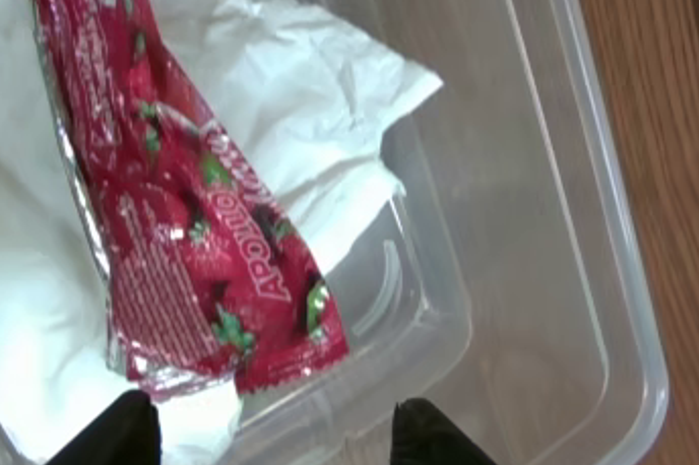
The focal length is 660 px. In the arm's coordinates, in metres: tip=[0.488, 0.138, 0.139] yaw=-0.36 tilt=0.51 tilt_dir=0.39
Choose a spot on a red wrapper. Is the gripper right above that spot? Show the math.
Red wrapper: pixel (224, 313)
Going straight down, the gripper lands at: (154, 288)
Error right in the image ~ 0.018 m
Error up in the image ~ -0.007 m
Image right, in the arm's axes = (cos(yaw), sin(yaw)) = (cos(-0.36), sin(-0.36)) = (0.936, -0.352)
Image up, in the arm's axes = (-sin(yaw), cos(yaw)) = (0.352, 0.936)
Move = error right * image right + error up * image up = 0.018 * (0.936, -0.352) + (-0.007) * (0.352, 0.936) = (0.014, -0.013) m
New position = tip + move = (0.488, 0.138) + (0.014, -0.013) = (0.502, 0.125) m
Distance to move = sqrt(0.014**2 + (-0.013)**2) = 0.019 m
Lined up (within 0.02 m)? 0.019 < 0.02, so yes
